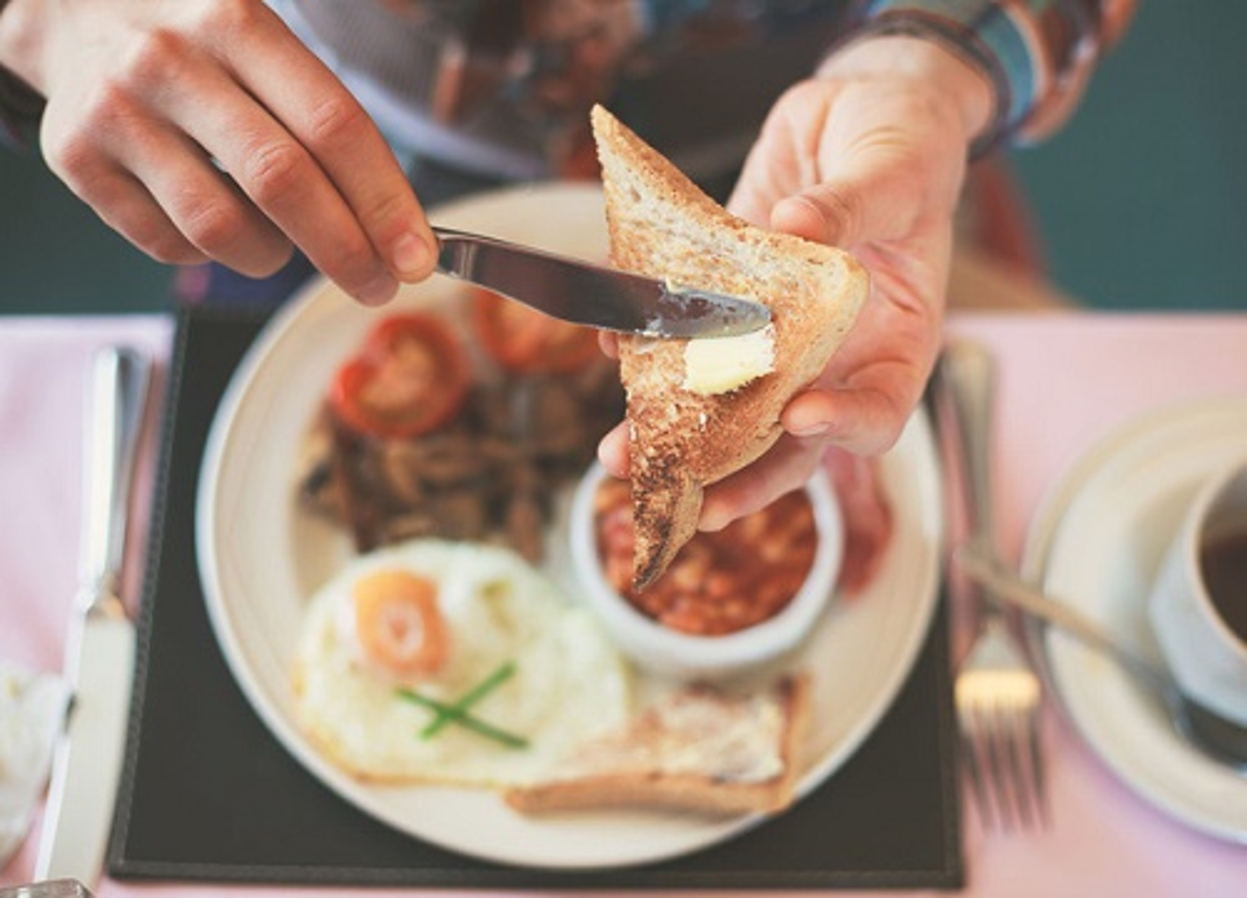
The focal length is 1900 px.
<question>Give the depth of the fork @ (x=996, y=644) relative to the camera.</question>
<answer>678 mm</answer>
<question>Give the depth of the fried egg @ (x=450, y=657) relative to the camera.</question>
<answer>691 mm</answer>
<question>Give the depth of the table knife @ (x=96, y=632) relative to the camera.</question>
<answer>681 mm</answer>
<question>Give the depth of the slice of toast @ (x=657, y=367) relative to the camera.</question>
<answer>570 mm</answer>
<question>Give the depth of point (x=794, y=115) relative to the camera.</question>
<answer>640 mm</answer>
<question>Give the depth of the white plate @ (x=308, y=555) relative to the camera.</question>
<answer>711 mm</answer>
